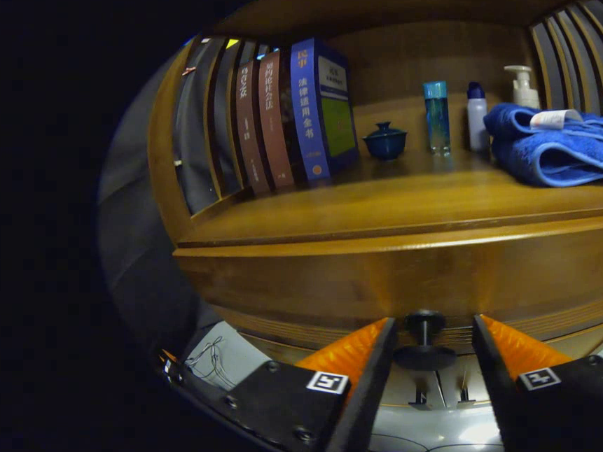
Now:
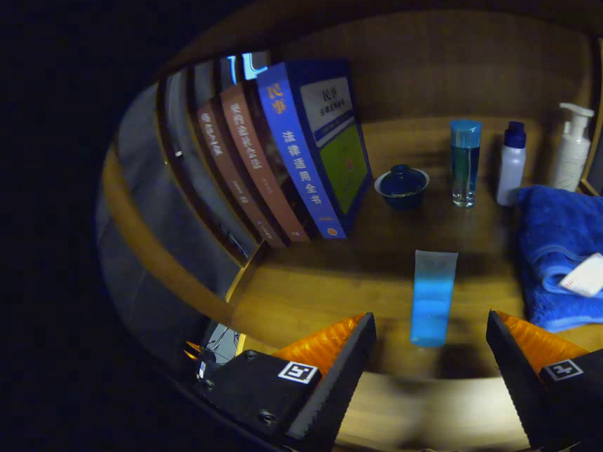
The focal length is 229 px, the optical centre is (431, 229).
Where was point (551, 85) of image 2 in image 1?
[498, 66]
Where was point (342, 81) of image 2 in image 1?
[342, 70]
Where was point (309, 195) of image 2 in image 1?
[304, 130]
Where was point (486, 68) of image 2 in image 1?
[446, 60]
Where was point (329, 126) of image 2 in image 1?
[330, 89]
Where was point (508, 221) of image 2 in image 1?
[484, 157]
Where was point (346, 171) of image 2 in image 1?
[337, 127]
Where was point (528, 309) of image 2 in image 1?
[520, 178]
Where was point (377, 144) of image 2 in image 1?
[363, 121]
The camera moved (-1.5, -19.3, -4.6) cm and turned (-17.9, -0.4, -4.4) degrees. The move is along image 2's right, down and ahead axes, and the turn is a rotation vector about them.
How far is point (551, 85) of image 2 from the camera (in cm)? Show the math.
Same point in image 1: (498, 66)
Lens distortion: too large to triangulate
Depth by eye: about 24.5 cm
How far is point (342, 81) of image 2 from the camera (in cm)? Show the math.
Same point in image 1: (342, 70)
Lens distortion: too large to triangulate
Depth by eye: about 22.4 cm
